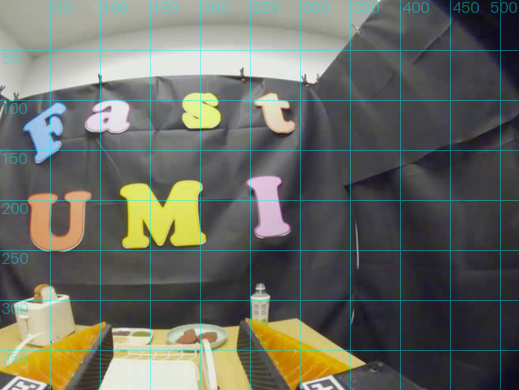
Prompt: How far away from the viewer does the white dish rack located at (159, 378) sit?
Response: 378 mm

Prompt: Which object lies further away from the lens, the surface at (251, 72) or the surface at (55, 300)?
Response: the surface at (251, 72)

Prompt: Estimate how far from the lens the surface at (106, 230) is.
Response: 870 mm

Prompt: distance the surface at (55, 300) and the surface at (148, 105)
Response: 1055 mm

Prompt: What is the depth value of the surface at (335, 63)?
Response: 1168 mm

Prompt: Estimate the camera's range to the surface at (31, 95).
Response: 902 mm

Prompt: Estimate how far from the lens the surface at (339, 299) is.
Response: 1034 mm

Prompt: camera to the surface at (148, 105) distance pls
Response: 1087 mm

